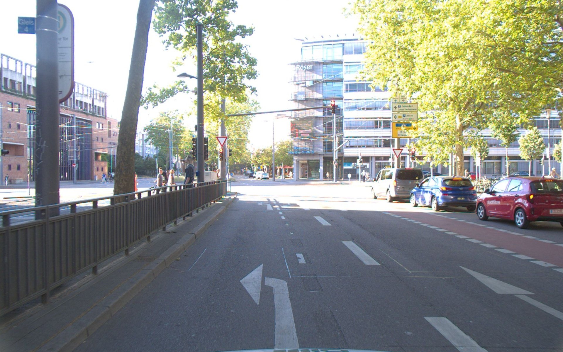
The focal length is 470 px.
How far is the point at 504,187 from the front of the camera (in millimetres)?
15230

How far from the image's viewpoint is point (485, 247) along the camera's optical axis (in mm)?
10071

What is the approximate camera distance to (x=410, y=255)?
30.0ft

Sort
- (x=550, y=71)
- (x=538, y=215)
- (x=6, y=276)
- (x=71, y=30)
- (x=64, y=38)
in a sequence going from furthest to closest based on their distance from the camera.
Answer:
(x=550, y=71), (x=538, y=215), (x=71, y=30), (x=64, y=38), (x=6, y=276)

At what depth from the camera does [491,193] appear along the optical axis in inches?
627

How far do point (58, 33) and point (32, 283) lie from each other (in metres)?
3.71

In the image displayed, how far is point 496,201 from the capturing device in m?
15.5

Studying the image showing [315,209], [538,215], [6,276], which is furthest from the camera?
[315,209]

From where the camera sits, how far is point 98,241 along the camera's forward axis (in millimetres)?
6339

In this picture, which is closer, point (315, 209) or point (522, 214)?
point (522, 214)

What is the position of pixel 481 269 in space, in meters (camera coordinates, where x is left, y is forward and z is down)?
(-3.24, 7.85, 1.52)

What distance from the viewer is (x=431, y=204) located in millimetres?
20856

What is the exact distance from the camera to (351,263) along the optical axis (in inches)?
319

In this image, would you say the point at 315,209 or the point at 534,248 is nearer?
the point at 534,248

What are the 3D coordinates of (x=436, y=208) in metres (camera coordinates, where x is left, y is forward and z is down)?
(-6.44, 20.24, 1.44)

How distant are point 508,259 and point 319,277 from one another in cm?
392

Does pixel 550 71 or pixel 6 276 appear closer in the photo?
pixel 6 276

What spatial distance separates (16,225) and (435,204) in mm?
18411

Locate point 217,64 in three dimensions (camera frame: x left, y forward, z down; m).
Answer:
(2.94, 20.38, -4.47)

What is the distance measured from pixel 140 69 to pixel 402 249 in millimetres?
6873

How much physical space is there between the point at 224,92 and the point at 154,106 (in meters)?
3.36

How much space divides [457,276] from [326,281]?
2.10 metres

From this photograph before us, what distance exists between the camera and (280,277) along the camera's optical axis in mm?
7155
